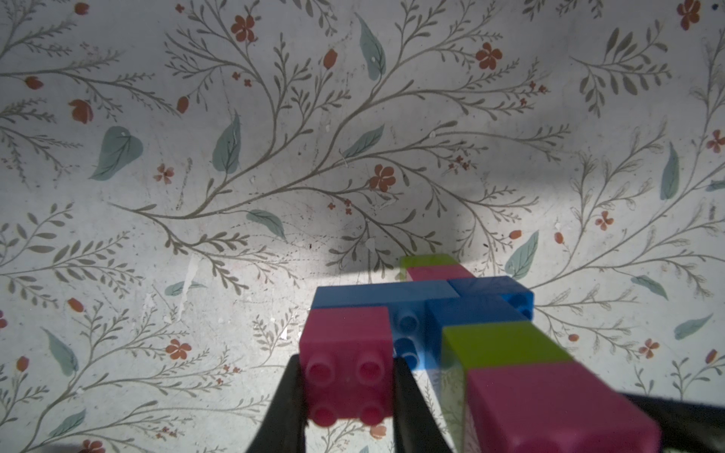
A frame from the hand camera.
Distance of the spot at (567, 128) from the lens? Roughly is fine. 16cm
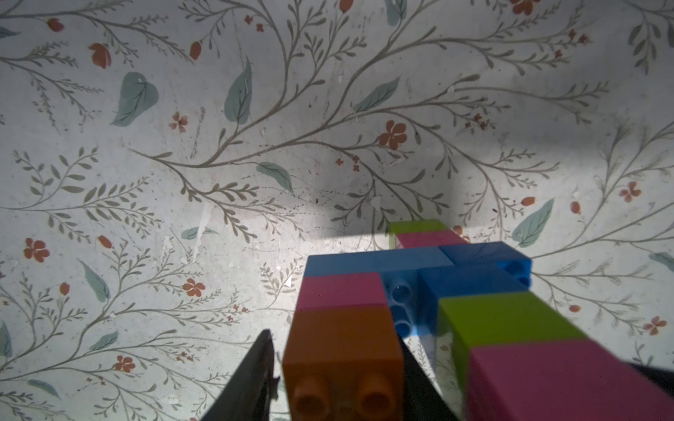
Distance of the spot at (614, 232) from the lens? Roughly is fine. 16cm
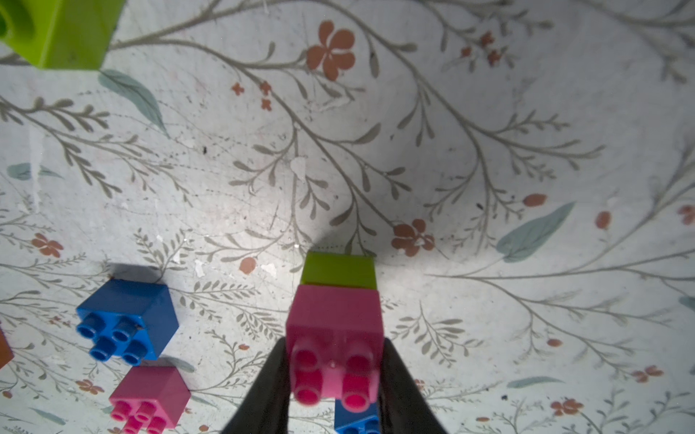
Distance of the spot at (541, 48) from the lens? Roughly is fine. 8cm
